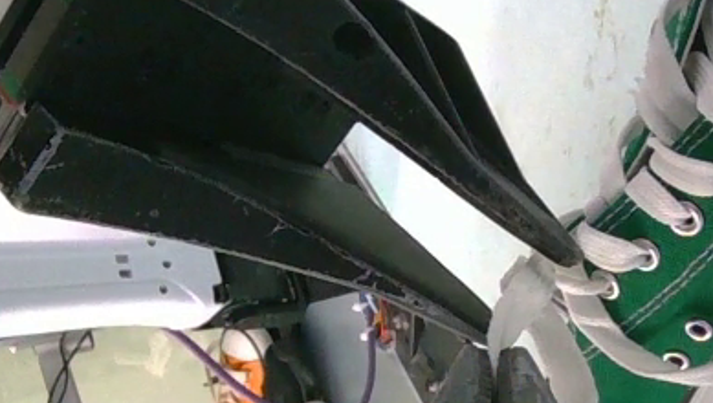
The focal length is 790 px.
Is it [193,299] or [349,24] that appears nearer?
[349,24]

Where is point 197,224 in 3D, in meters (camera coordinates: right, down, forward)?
(-0.035, 0.006, 0.189)

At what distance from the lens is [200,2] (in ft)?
0.522

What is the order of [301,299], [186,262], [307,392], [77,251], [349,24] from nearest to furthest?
[349,24] < [77,251] < [186,262] < [301,299] < [307,392]

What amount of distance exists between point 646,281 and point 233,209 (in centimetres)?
11.1

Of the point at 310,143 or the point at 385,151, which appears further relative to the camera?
the point at 385,151

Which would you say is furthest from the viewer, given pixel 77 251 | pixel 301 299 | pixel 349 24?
pixel 301 299

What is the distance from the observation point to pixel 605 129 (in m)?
0.316

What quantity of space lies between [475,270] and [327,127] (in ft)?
0.911

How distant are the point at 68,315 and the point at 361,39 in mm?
410

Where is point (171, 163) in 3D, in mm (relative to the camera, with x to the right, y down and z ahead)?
(-39, -8, 183)

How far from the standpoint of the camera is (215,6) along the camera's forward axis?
0.160m

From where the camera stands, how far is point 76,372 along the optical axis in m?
1.044

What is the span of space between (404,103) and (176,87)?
5.2 centimetres

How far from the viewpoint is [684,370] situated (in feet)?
0.725

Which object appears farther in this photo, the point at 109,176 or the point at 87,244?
the point at 87,244

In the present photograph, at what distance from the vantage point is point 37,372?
1.024 meters

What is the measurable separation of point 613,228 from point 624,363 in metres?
0.042

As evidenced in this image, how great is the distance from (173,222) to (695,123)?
0.125 metres

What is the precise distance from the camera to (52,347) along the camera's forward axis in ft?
3.266

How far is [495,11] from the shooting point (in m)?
0.390

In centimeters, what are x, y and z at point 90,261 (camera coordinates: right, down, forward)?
(-16.7, 4.0, 54.3)

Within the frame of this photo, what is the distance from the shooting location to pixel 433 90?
0.183m
